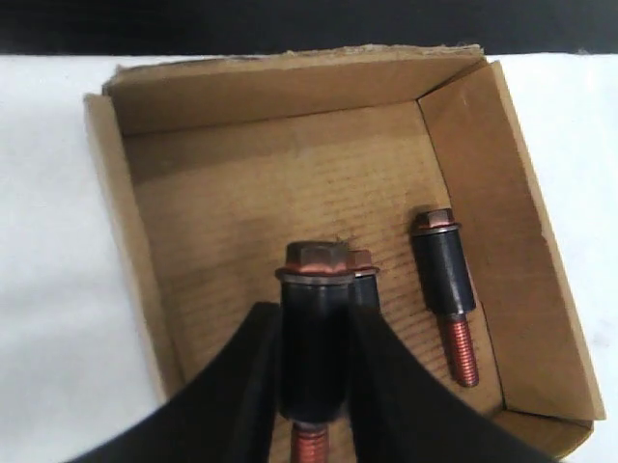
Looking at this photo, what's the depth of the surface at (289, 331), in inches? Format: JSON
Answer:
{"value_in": 4.3}
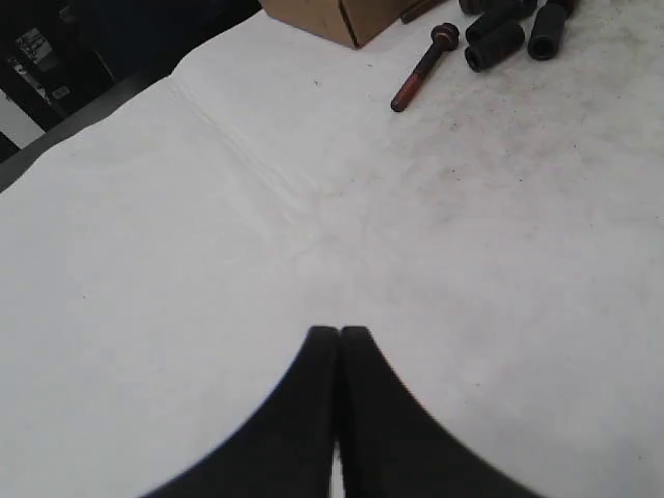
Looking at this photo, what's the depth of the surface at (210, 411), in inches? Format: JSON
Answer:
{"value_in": 9.4}
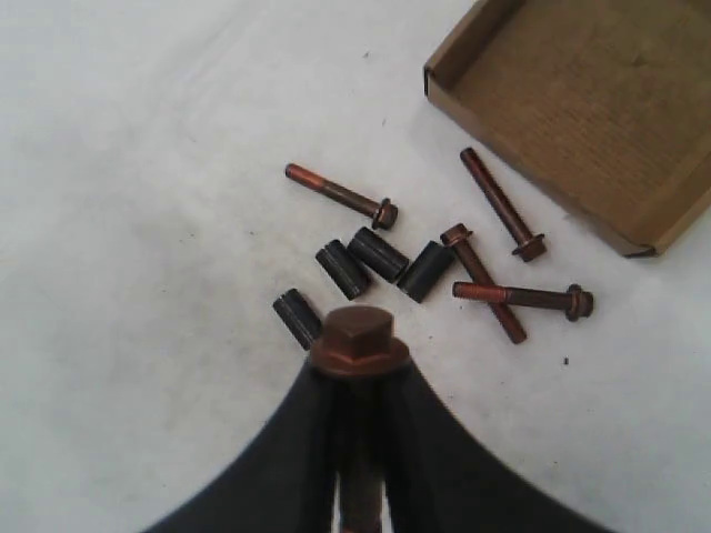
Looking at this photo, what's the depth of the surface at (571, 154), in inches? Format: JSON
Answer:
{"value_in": 12.3}
